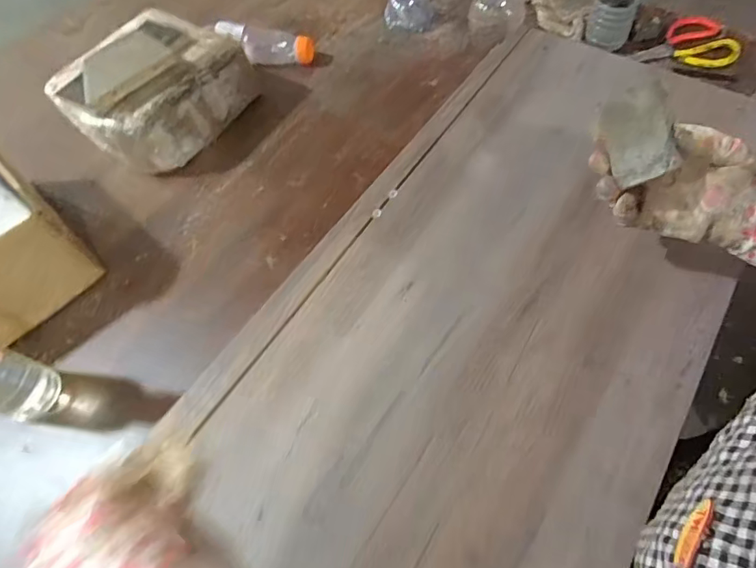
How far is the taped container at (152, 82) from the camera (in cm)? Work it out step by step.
Edge pixels: (97, 147), (229, 35)
True size ≈ 25.9 cm
Size in pixels = √((229 − 97)² + (147 − 35)²) = 173 px
Focal length ≈ 480 px
Distance from the camera = focal length × true size / size in pixels = 480 × 25.9 / 173 = 71.9 cm
